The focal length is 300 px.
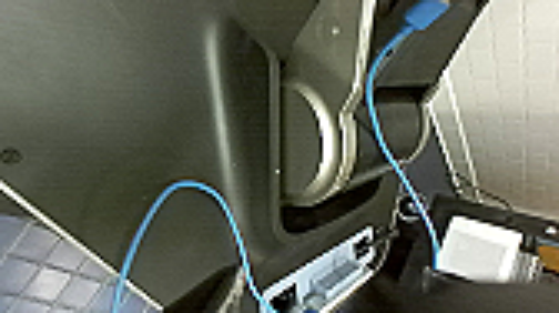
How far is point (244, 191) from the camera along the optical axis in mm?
279

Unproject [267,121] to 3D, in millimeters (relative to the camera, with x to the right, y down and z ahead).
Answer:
(-7, -37, 256)

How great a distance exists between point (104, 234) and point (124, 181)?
39mm

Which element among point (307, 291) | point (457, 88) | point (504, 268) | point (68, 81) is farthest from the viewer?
point (457, 88)

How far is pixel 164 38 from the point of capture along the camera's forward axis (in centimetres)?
23.0

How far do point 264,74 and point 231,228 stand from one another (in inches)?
5.60

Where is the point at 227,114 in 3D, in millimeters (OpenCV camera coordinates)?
(-42, -45, 266)

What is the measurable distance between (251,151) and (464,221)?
1.124 meters

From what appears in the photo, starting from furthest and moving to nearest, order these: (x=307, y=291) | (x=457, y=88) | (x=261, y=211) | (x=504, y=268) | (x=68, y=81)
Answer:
(x=457, y=88)
(x=504, y=268)
(x=307, y=291)
(x=261, y=211)
(x=68, y=81)

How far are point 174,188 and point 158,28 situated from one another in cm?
12.3

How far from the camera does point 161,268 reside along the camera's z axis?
237mm

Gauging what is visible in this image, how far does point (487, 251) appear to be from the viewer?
3.356 ft

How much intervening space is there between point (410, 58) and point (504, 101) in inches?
48.12

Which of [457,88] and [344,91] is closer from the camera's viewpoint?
[344,91]

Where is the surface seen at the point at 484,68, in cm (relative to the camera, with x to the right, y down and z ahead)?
(76.5, -35.5, 108.7)

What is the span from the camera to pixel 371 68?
0.227 meters

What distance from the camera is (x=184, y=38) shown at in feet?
0.791

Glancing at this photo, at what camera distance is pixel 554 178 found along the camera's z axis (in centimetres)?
140.5

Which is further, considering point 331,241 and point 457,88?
point 457,88

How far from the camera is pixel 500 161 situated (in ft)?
4.869

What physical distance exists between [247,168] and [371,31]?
0.493 feet

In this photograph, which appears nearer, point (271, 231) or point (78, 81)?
point (78, 81)

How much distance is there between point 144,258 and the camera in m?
0.226
